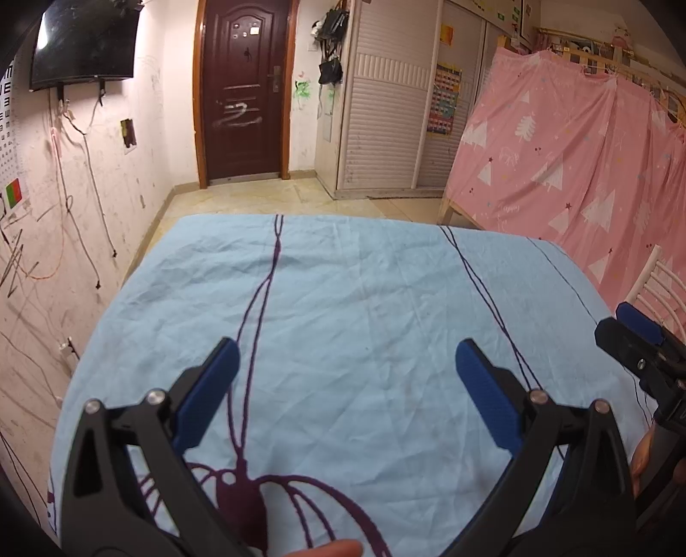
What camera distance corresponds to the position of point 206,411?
72mm

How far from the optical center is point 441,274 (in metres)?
0.249

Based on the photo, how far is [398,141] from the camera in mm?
2001

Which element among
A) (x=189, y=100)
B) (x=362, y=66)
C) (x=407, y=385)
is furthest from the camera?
(x=189, y=100)

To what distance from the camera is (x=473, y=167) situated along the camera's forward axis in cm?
153.4

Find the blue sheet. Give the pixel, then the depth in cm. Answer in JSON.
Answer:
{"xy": [343, 326], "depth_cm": 18.7}

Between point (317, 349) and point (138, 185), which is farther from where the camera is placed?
point (138, 185)

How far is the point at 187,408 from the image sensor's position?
62mm

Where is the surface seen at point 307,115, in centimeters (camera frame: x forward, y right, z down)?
(215.8, -37.5, -145.0)

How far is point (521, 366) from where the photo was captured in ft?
0.544

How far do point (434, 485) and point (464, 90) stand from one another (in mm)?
2751

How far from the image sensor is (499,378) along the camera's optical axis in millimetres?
76

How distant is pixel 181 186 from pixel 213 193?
0.415m

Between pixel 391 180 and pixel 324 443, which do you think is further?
pixel 391 180

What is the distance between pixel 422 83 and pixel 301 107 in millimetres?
1104

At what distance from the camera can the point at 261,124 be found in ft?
6.875

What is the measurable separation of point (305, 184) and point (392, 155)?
0.867 metres

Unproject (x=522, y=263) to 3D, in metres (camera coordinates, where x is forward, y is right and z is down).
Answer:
(0.288, 0.226, -0.009)
